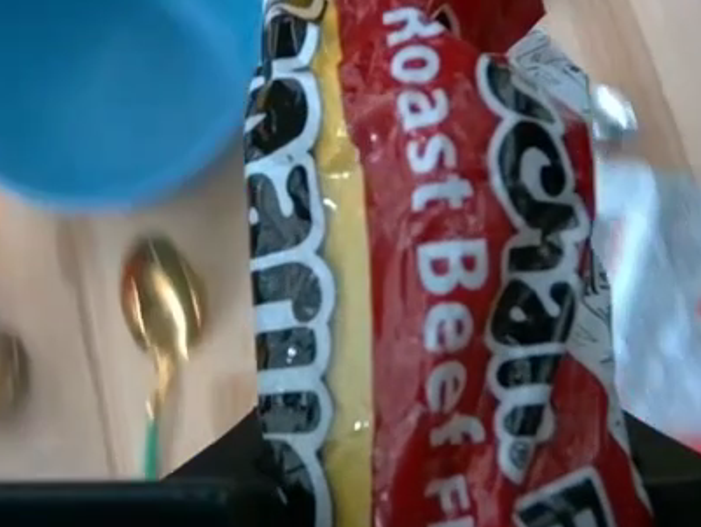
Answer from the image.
### How far away does the spot at (511, 35) sit from the point where this was shot? Answer in cm. A rough figure will do. Number only.
8

### Camera-wise, the spot at (198, 281) or the spot at (273, 275), which is closer?
spot at (273, 275)

### Find the depth of the spot at (14, 100). Answer in cm. A rough figure will do. Number only.
27

### How far into the scene is the spot at (263, 144), counting from the camera? Answer in cm. A rough figure will do. Number only.
7

